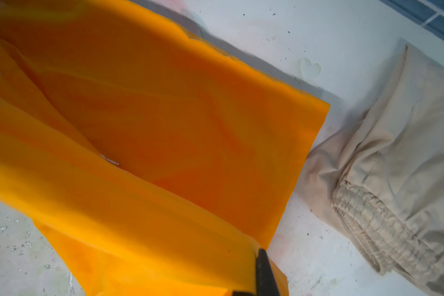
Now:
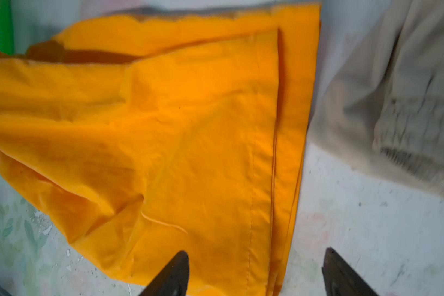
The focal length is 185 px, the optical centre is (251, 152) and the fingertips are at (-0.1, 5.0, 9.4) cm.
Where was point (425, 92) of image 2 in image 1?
[361, 183]
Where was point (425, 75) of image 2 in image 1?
[363, 174]
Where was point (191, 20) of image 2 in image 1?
[240, 62]
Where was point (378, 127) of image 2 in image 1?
[335, 194]
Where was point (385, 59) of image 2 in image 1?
[348, 157]
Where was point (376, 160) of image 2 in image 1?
[327, 211]
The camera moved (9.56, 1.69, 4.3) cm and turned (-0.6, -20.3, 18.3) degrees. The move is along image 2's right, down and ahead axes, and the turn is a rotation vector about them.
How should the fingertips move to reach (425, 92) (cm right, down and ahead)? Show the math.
In image 1: (361, 183)
Lens distortion: small
Corrected for the turn = (361, 183) rotated by (0.6, 20.3, -18.3) degrees = (485, 130)
Shift in x = 485 - 425 = 60 px
Pixels from centre = 485 - 251 = 234 px
Depth = (focal length × move right - pixels from centre × move ahead) / shift = (185 × 9.56 - 234 × 4.3) / 60 = (1768.6 - 1006.2) / 60 = 762.4 / 60 = 12.7 cm
Right of the camera ≈ 12.0 cm
Down from the camera ≈ -3.9 cm
Offset = (right, down, depth) - fingertips = (12.0, -3.9, 12.7) - (-0.1, 5.0, 9.4) = (12.1, -8.9, 3.3) cm
Would the fingertips close on that exact spot? no
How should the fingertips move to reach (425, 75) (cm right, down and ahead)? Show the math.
In image 1: (363, 174)
Lens distortion: small
Corrected for the turn = (363, 174) rotated by (0.6, 20.3, -18.3) degrees = (484, 117)
Shift in x = 484 - 425 = 59 px
Pixels from centre = 484 - 251 = 233 px
Depth = (focal length × move right - pixels from centre × move ahead) / shift = (185 × 9.56 - 233 × 4.3) / 59 = (1768.6 - 1001.9) / 59 = 766.7 / 59 = 13.0 cm
Right of the camera ≈ 12.2 cm
Down from the camera ≈ -5.2 cm
Offset = (right, down, depth) - fingertips = (12.2, -5.2, 13.0) - (-0.1, 5.0, 9.4) = (12.3, -10.2, 3.6) cm
Would the fingertips close on that exact spot? no
